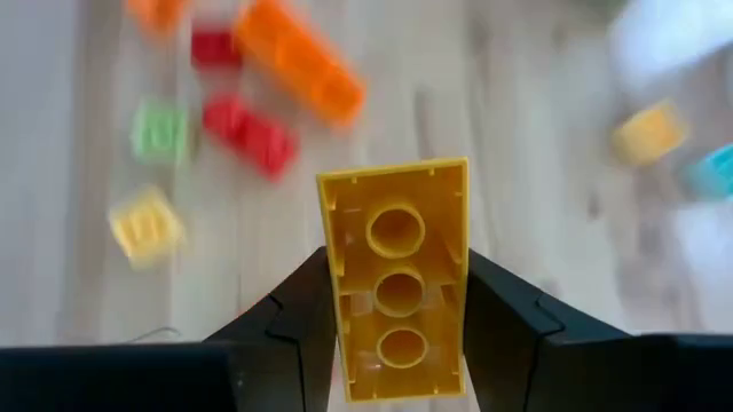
Q1. how far away is the yellow block located at column 399, row 280 from the camera in this shot
Spell it out.
A1. Nine centimetres.

Q2. how far away is pixel column 509, row 307 from the camera in this shot
Spell it out.
A2. Seven centimetres.

Q3. how far away is pixel column 285, row 160 from the camera in this shot
Spell it out.
A3. Twenty-six centimetres.

Q4. how far away is pixel column 160, row 89 from the camera in this shot
Spell it out.
A4. Twenty-seven centimetres.

Q5. how far away is pixel column 103, row 82 from the camera in this shot
Spell it out.
A5. Twenty-seven centimetres.

Q6. how far away is pixel column 631, row 49 from the camera in this shot
Spell it out.
A6. Thirty centimetres.

Q7. How much distance separates the camera from pixel column 157, row 141? Spell it out.
A7. Twenty-four centimetres.

Q8. Find the distance between the yellow block located at column 399, row 280 and pixel column 509, row 307. Spell it out.
A8. Three centimetres.

